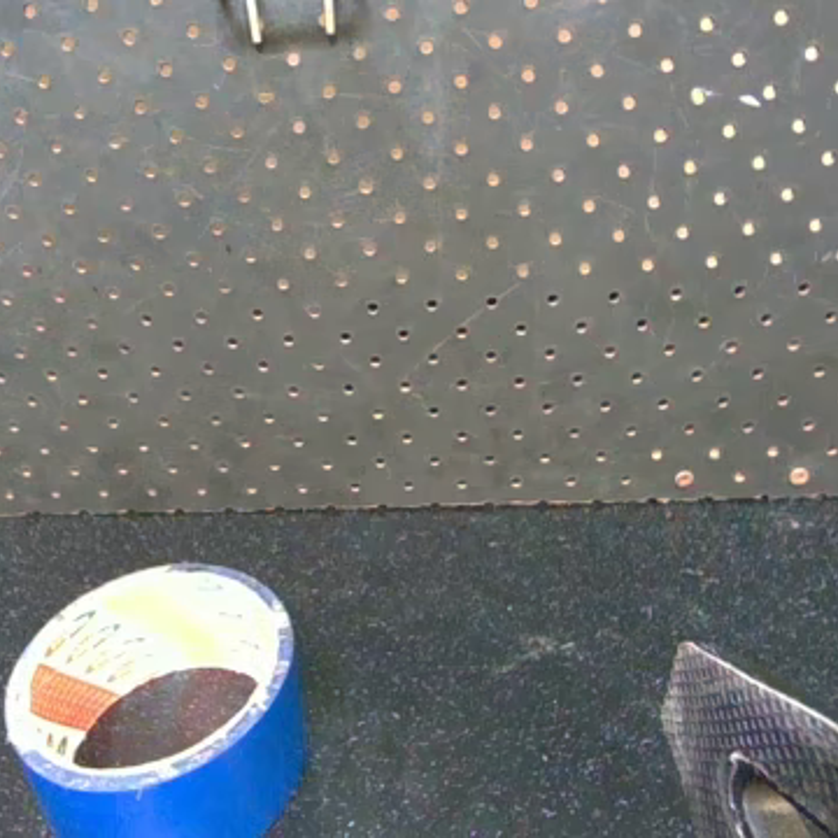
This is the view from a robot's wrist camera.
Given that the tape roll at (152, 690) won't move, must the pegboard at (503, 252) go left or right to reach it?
left
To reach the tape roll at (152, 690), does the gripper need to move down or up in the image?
down
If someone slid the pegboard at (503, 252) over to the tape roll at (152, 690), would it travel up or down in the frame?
down
